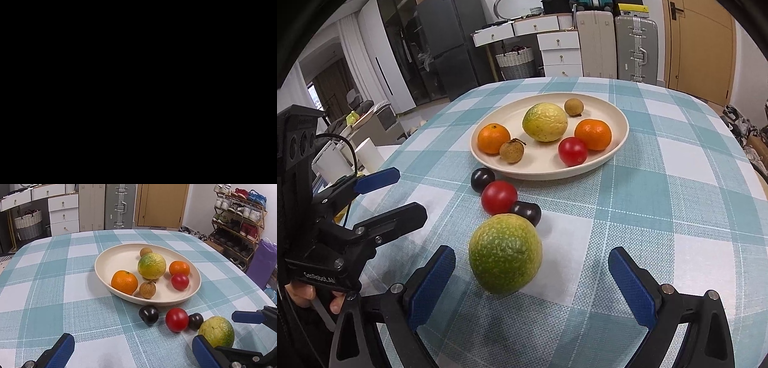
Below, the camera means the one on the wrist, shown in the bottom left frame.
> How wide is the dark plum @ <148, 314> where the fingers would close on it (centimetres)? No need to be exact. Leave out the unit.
3
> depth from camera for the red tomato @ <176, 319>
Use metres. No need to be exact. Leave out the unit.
0.21
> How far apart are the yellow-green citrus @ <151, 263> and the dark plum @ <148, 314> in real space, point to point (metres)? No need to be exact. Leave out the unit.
0.12
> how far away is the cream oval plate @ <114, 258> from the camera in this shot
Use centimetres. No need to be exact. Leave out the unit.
36
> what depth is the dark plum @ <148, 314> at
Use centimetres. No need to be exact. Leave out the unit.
22
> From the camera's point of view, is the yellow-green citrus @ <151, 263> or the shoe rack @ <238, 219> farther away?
shoe rack
